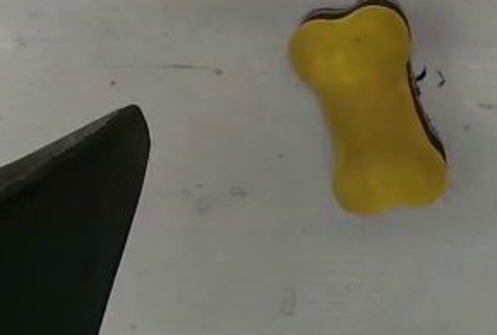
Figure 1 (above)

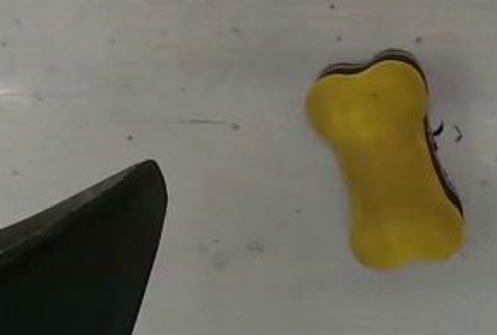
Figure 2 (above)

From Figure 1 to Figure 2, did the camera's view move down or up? up
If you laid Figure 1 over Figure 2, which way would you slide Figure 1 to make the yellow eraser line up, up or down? down
